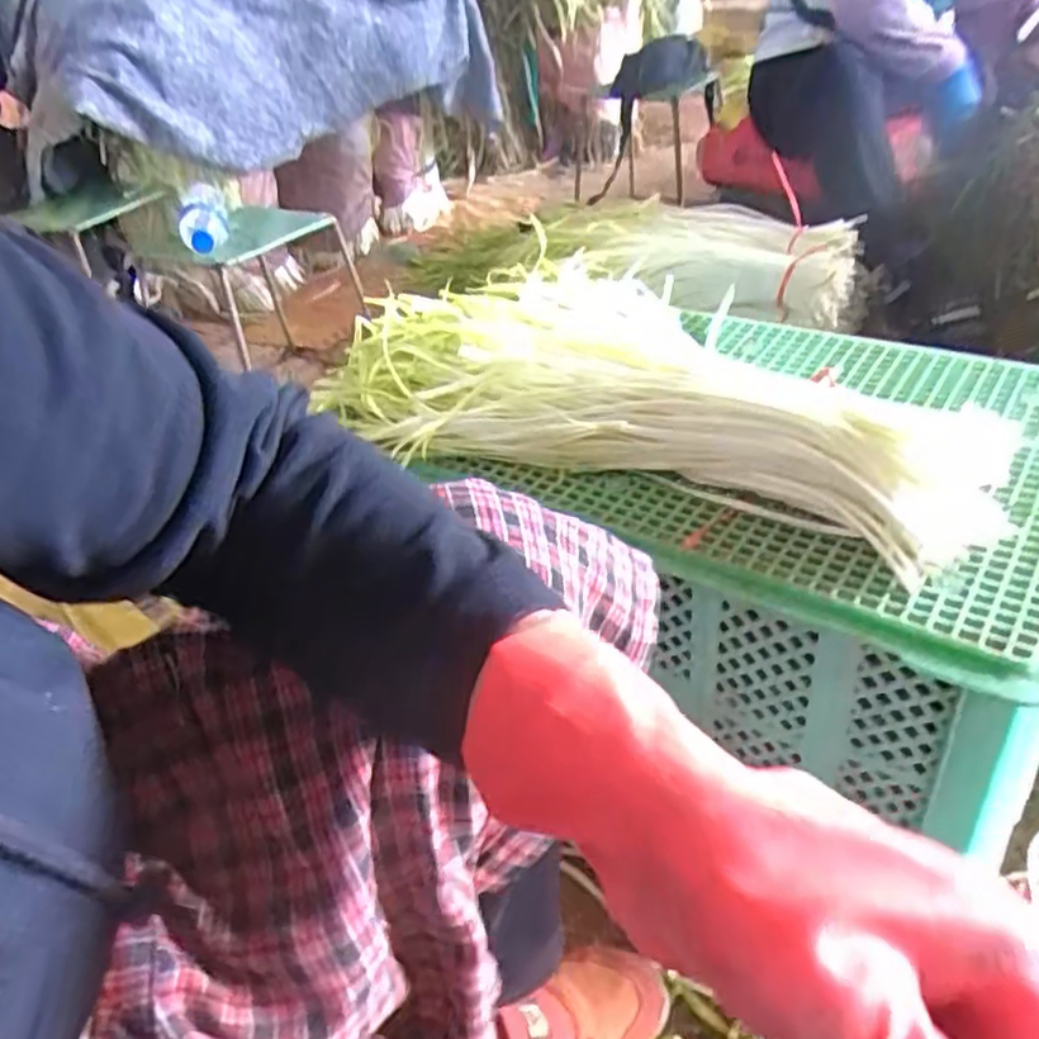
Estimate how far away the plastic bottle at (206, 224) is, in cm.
125.6
